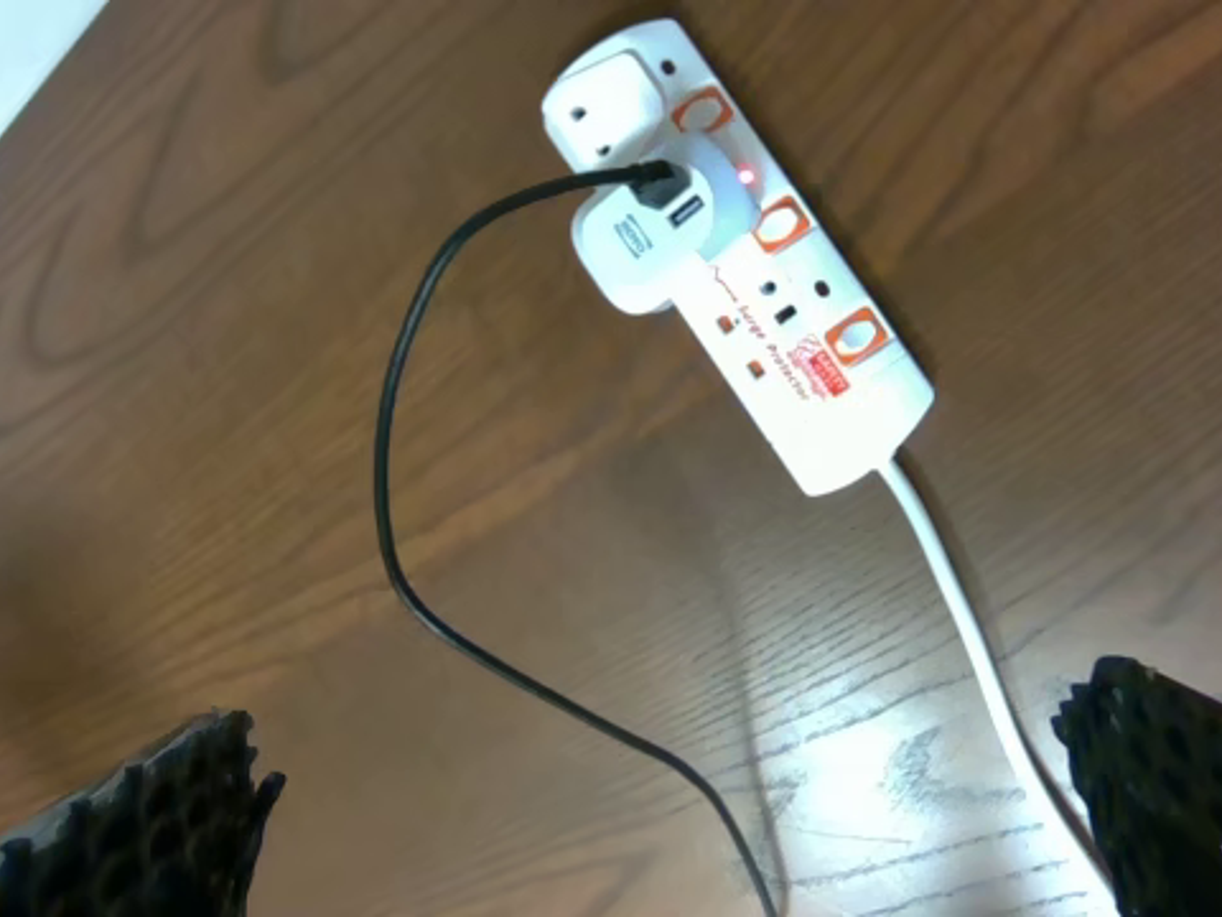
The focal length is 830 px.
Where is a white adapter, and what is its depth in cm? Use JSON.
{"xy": [709, 245], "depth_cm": 30.7}
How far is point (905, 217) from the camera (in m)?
0.34
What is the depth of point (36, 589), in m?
0.53
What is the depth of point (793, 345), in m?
0.33
